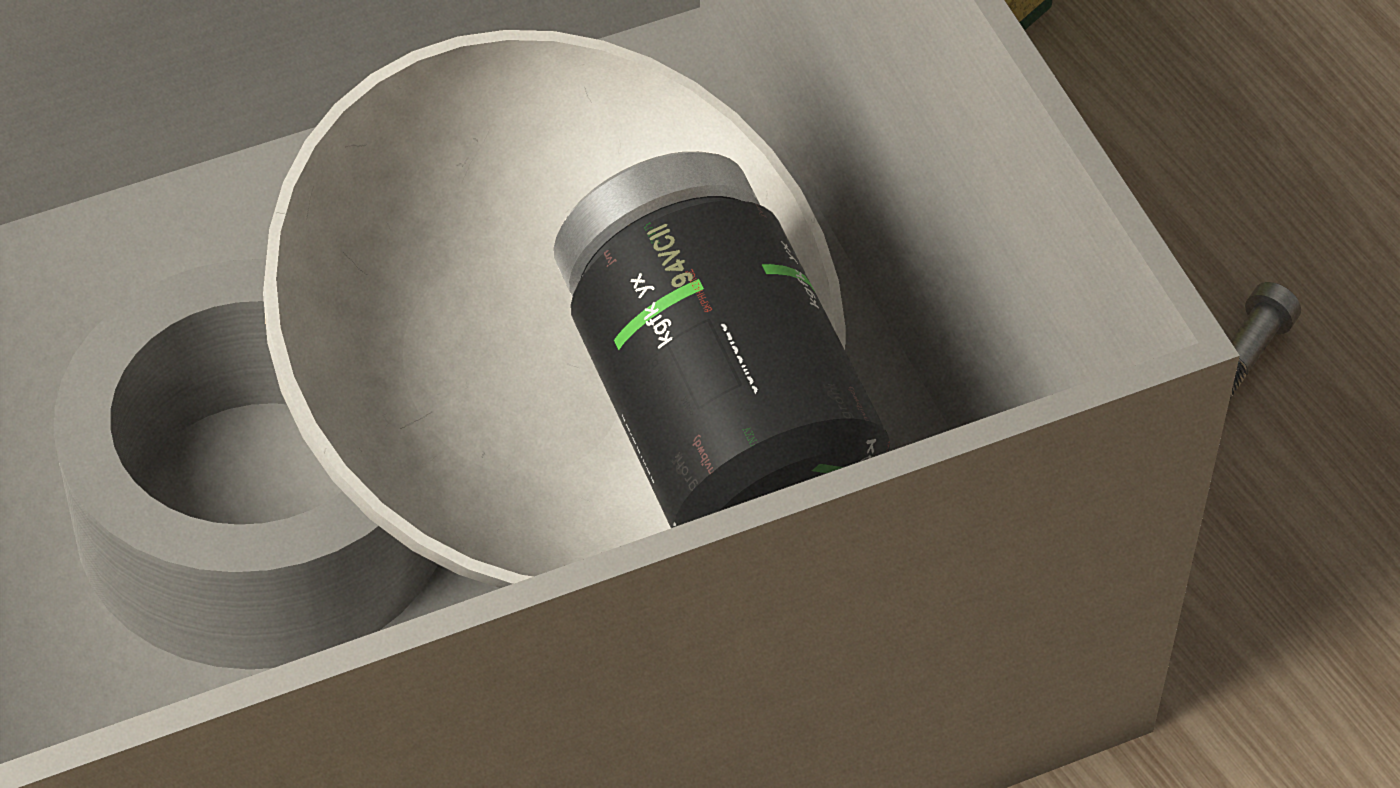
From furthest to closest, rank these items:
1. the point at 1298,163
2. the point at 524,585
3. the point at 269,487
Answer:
the point at 1298,163 > the point at 269,487 > the point at 524,585

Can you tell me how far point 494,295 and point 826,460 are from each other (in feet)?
0.452

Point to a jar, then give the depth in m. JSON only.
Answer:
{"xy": [710, 336], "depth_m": 0.890}

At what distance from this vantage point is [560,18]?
3.625 ft

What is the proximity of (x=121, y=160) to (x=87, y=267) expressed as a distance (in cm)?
3.5

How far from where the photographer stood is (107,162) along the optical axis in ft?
3.507

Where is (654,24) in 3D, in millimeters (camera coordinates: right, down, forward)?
(-14, -117, 1124)

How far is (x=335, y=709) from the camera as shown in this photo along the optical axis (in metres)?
0.791

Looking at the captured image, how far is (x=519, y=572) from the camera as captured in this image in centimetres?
93.1

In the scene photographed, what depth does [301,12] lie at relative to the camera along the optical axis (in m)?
1.054

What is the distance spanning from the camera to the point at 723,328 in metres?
0.890

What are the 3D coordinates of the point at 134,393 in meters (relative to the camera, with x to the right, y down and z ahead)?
(-0.158, 0.000, 0.991)

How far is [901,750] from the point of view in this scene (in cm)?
92.0

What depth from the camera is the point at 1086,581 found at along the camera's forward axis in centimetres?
89.2

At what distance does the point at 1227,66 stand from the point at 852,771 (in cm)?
31.3

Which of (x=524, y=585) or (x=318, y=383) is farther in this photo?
(x=318, y=383)

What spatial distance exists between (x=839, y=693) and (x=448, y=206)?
0.191 metres

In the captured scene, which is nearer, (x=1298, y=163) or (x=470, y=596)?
(x=470, y=596)
